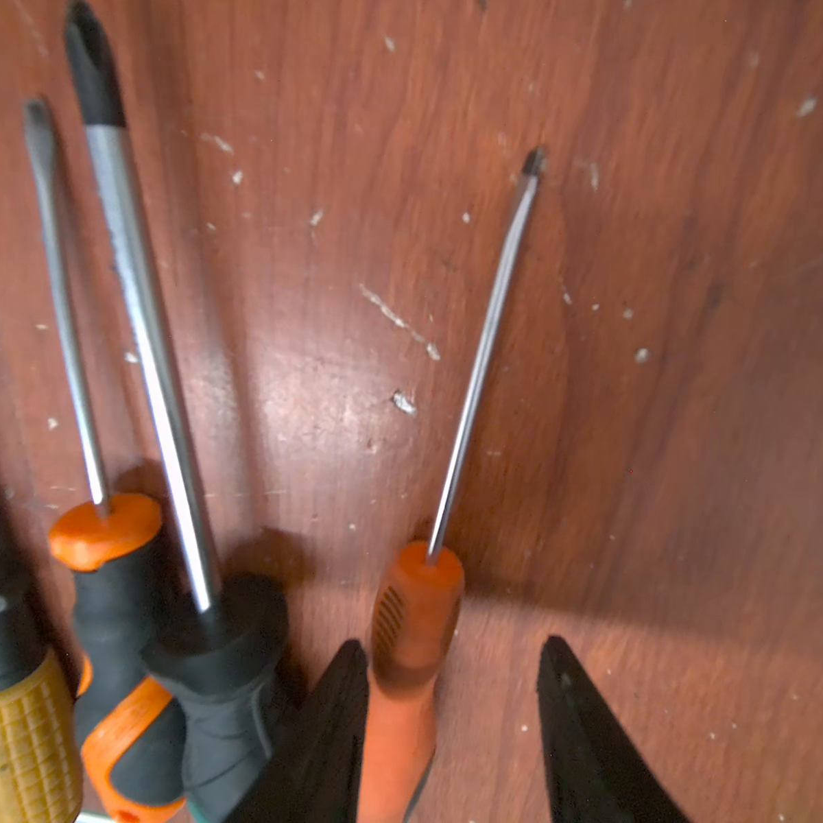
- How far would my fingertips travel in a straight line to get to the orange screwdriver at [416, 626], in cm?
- 1.5 cm
